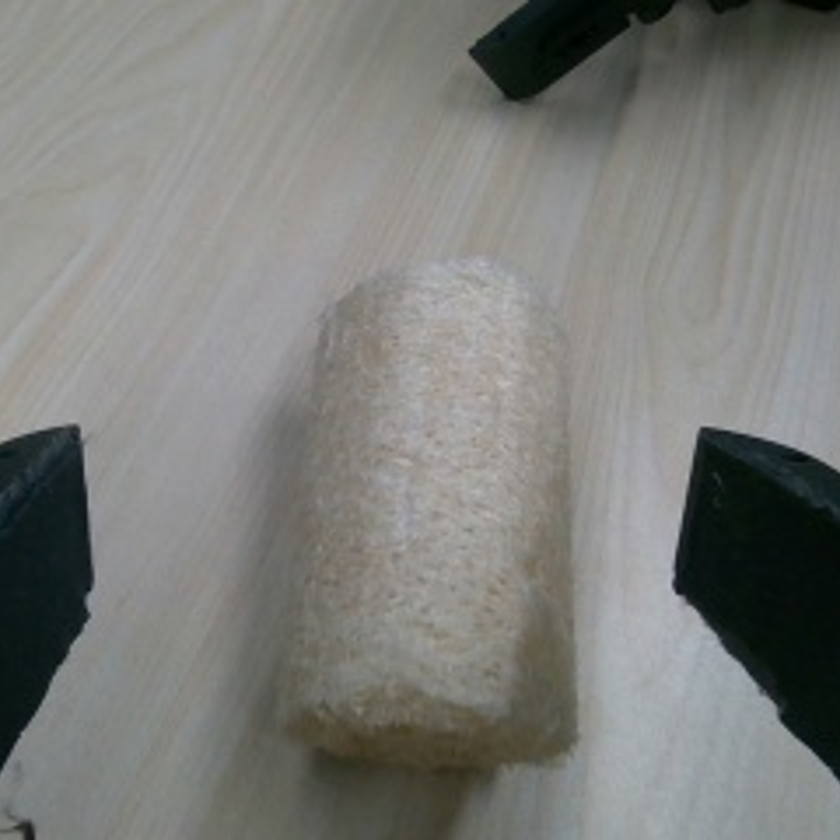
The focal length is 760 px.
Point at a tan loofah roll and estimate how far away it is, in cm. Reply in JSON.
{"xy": [439, 509], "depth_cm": 11.4}
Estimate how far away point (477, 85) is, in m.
0.243
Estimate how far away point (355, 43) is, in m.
0.254
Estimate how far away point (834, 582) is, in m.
0.073
